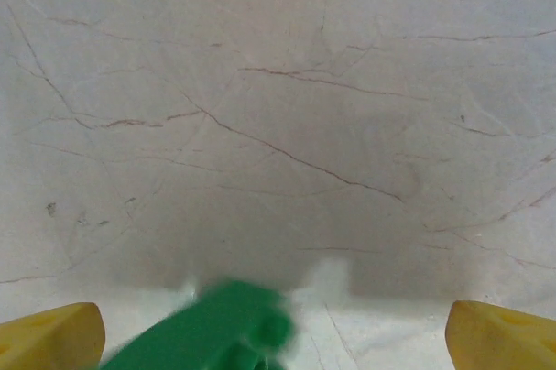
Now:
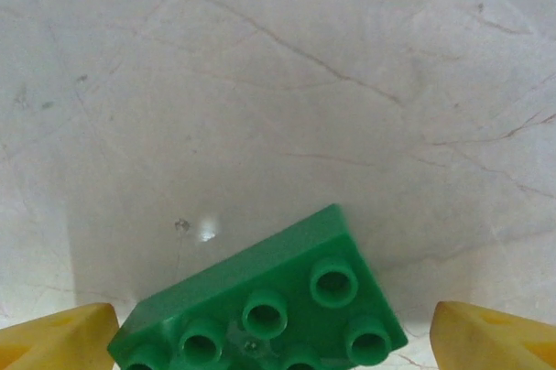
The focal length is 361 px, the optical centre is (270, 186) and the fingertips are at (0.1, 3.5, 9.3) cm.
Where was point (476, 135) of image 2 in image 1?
[472, 220]
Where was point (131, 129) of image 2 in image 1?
[174, 237]
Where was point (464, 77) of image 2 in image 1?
[456, 174]
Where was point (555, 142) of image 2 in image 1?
[543, 221]
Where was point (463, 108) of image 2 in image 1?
[457, 200]
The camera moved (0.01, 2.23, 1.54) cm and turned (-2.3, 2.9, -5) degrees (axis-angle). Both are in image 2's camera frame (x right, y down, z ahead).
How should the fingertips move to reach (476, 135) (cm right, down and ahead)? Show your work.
Same point in image 1: (472, 220)
Lens distortion: small
With the camera's turn undone = (472, 220) rotated by (2.3, -2.9, 5) degrees = (445, 221)
Parallax in y = 221 - 135 = 86 px
Pixels from centre = 221 - 186 = 35 px
Depth = (focal length · move down - pixels from centre · move ahead) / parallax = (361 · 2.23 - 35 · 1.54) / 86 = (805.03 - 53.9) / 86 = 751.13 / 86 = 8.7 cm
Right of the camera = (x - centre x) · depth / focal length = (476 - 270) · 8.7 / 361 = 5.0 cm
Down from the camera = (y - centre y) · depth / focal length = (135 - 186) · 8.7 / 361 = -1.2 cm
Offset = (right, down, depth) - fingertips = (5.0, -1.2, 8.7) - (0.1, 3.5, 9.3) = (4.9, -4.7, -0.6) cm
Between the fingers? no
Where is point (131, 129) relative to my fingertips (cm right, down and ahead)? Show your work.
Same point in image 1: (174, 237)
Lens distortion: small
With the camera's turn undone = (174, 237) rotated by (2.3, -2.9, 5) degrees = (151, 214)
Parallax in y = 214 - 129 = 85 px
Pixels from centre = 214 - 186 = 28 px
Depth = (focal length · move down - pixels from centre · move ahead) / parallax = (361 · 2.23 - 28 · 1.54) / 85 = (805.03 - 43.12) / 85 = 761.91 / 85 = 9.0 cm
Right of the camera = (x - centre x) · depth / focal length = (131 - 270) · 9.0 / 361 = -3.5 cm
Down from the camera = (y - centre y) · depth / focal length = (129 - 186) · 9.0 / 361 = -1.4 cm
Offset = (right, down, depth) - fingertips = (-3.5, -1.4, 9.0) - (0.1, 3.5, 9.3) = (-3.6, -4.9, -0.3) cm
Between the fingers? no
